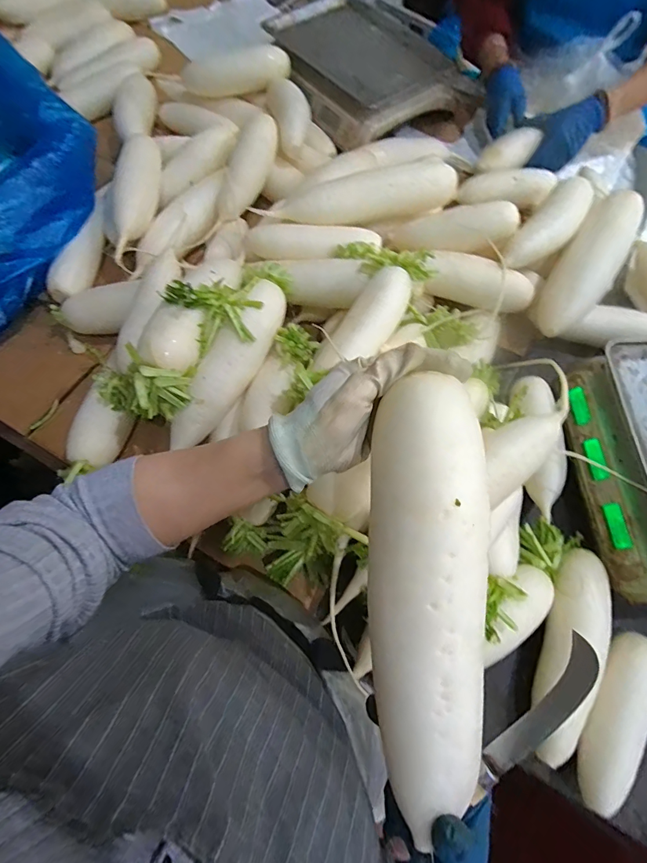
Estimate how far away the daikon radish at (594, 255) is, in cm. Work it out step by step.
Opposite edges: (634, 191), (544, 336)
Real span ≈ 27.6 cm
Span in pixels = √((634 − 544)² + (336 − 191)²) = 171 px
Focal length ≈ 400 px
Distance = focal length × real span ÷ span in pixels = 400 × 27.6 ÷ 171 = 64.6 cm
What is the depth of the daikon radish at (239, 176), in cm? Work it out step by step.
Opposite edges: (260, 112), (207, 237)
Real span ≈ 23.5 cm
Span in pixels = √((260 − 207)² + (237 − 112)²) = 136 px
Distance = focal length × real span ÷ span in pixels = 400 × 23.5 ÷ 136 = 69.1 cm
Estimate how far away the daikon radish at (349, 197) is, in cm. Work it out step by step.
Opposite edges: (264, 214), (458, 175)
Real span ≈ 30.5 cm
Span in pixels = √((458 − 264)² + (214 − 175)²) = 198 px
Distance = focal length × real span ÷ span in pixels = 400 × 30.5 ÷ 198 = 61.6 cm
